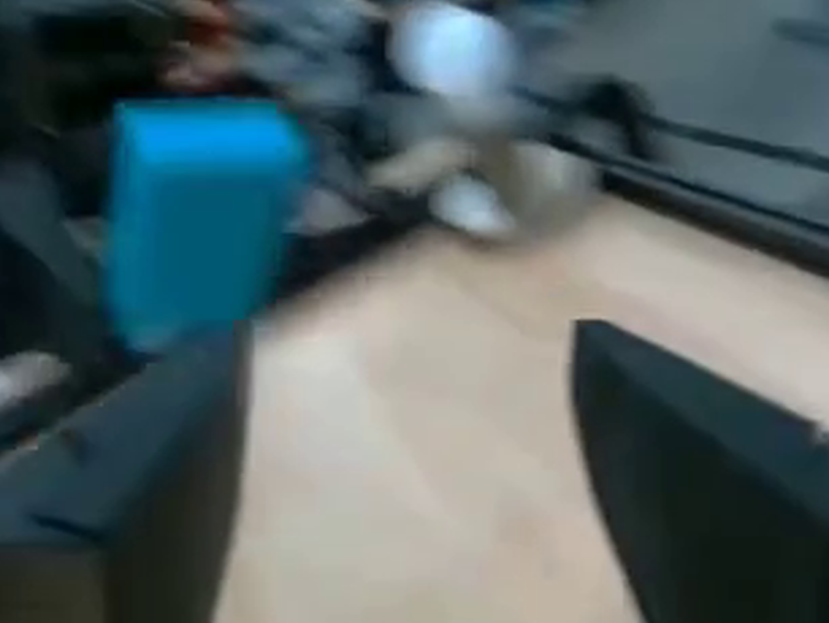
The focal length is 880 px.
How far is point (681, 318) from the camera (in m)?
0.436
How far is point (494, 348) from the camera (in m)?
0.485
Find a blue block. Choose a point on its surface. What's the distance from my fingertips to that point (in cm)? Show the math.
Where the fingertips would meet: at (409, 356), depth: about 10.9 cm
Blue block: at (207, 155), depth: about 19.3 cm
Forward = object depth - fingertip depth = 19.3 - 10.9 = 8.4 cm
Right of the fingertips: about -3.6 cm
Down from the fingertips: about -3.0 cm
Distance = sqrt(forward^2 + right^2 + down^2) = sqrt(8.4^2 + (-3.6)^2 + (-3.0)^2) = 9.6 cm
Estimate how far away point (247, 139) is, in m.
0.198
